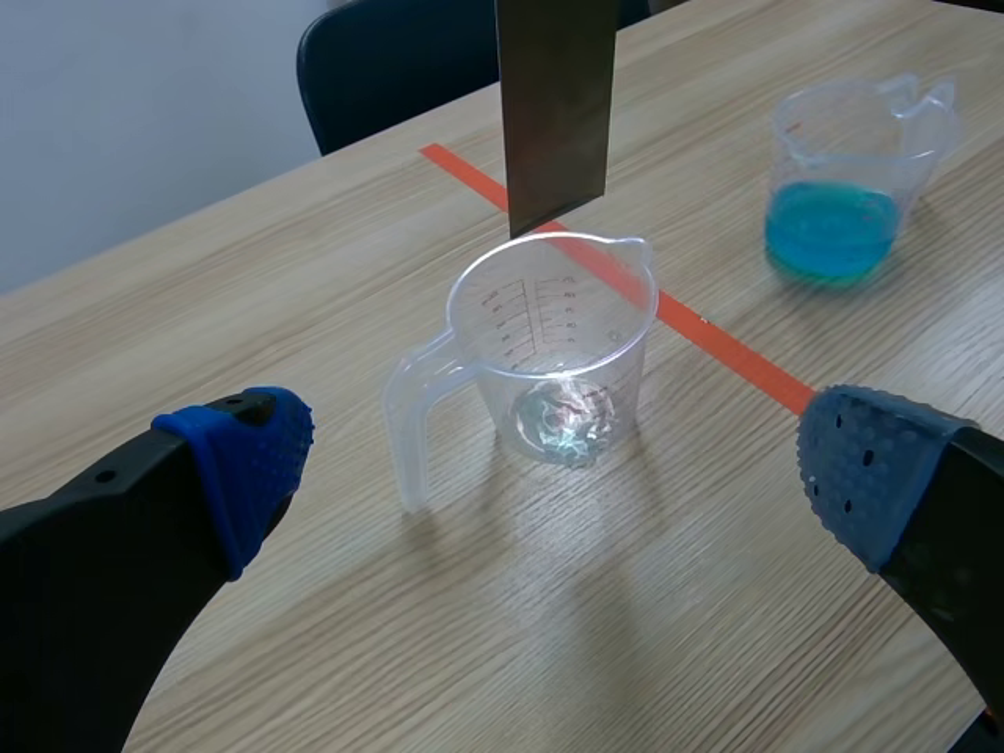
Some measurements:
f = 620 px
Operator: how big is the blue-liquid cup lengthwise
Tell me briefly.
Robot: Looks like 11.8 centimetres.
